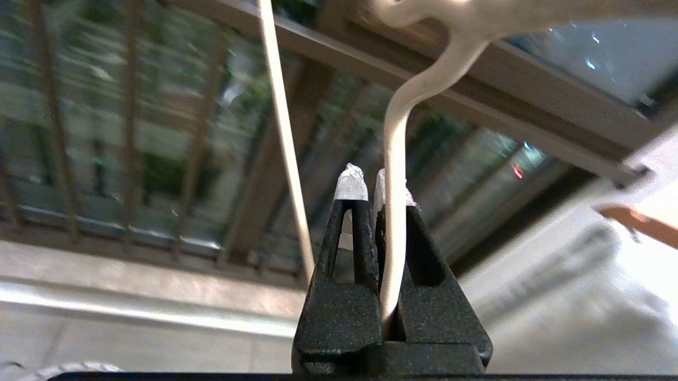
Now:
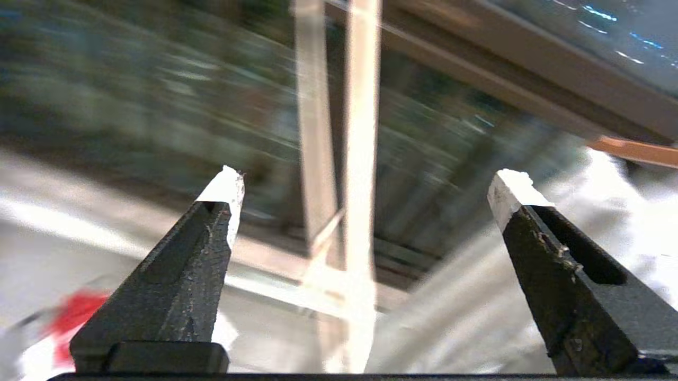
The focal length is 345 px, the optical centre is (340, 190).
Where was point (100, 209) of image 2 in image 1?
out of view
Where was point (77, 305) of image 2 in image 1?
out of view
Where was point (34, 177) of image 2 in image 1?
out of view
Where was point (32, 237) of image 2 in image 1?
out of view
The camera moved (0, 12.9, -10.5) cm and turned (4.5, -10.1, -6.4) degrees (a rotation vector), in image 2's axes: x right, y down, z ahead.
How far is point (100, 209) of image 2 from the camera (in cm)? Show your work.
Match in image 1: out of view, so can't triangulate
Depth ~ 113.3 cm
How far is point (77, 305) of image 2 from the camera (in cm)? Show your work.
Match in image 1: out of view, so can't triangulate
Depth ~ 76.9 cm
